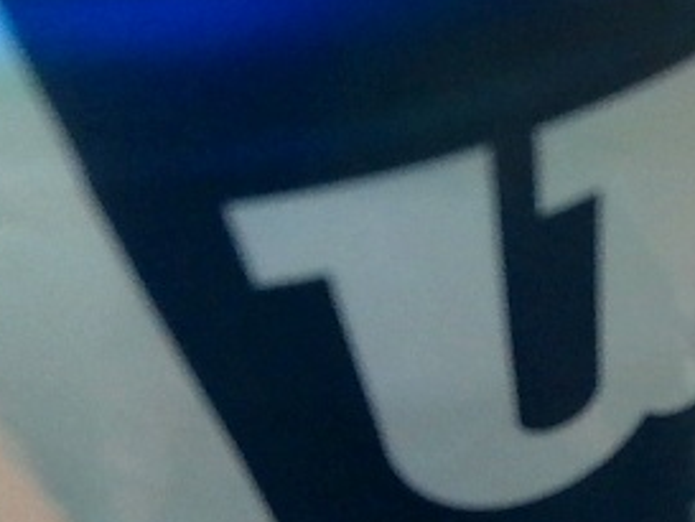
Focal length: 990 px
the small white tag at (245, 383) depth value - not in view
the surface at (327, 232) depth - 5.9 cm
